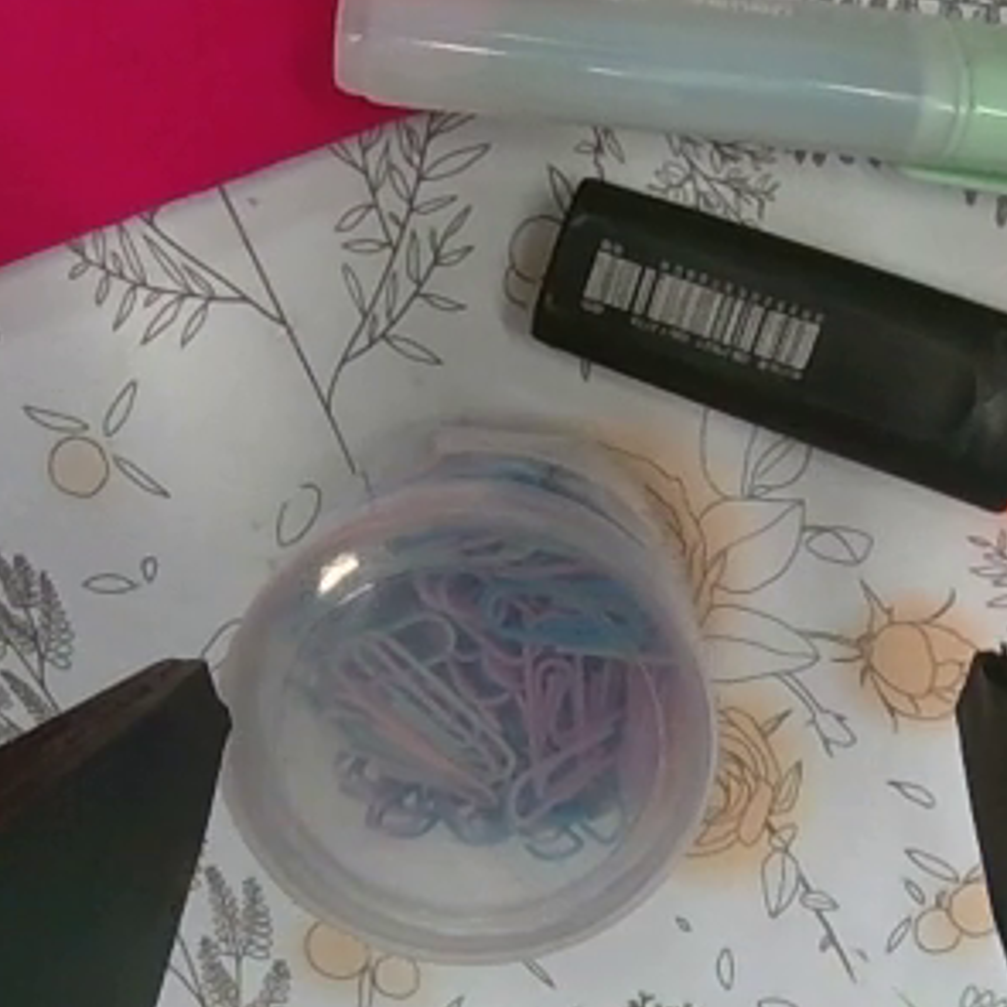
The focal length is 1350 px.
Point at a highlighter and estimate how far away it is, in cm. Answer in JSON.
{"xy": [981, 404], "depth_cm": 18.6}
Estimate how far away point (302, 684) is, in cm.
15.5
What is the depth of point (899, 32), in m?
0.170
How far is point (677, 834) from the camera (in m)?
0.160
